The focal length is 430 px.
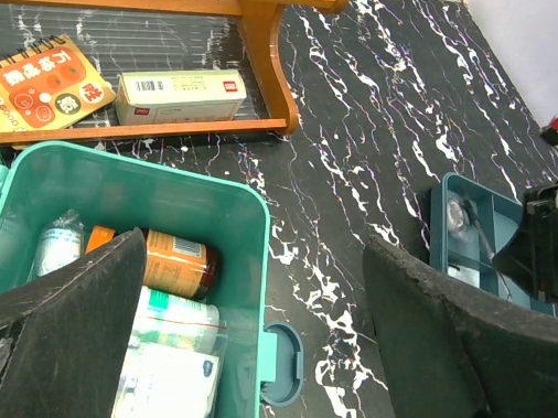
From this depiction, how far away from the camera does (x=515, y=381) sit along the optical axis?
0.211 feet

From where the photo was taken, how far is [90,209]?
0.313 meters

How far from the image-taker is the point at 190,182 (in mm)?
282

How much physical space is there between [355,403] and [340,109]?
331mm

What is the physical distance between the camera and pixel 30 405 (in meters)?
0.076

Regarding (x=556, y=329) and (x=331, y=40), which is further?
(x=331, y=40)

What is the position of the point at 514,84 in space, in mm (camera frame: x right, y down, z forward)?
(401, -213, 744)

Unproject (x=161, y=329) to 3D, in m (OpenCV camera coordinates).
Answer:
(-0.076, 0.077, 0.278)

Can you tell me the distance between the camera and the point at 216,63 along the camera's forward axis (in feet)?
1.606

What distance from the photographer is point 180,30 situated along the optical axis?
0.487 m

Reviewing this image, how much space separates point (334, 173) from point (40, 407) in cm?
43.4

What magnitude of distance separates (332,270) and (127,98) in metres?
0.253

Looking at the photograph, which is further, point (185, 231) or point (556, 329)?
point (185, 231)

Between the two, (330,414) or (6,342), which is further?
(330,414)

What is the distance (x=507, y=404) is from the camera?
0.067 metres

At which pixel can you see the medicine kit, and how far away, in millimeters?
(111, 190), 291 millimeters

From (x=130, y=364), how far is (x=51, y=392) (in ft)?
0.652

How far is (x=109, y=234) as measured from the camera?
1.066 ft
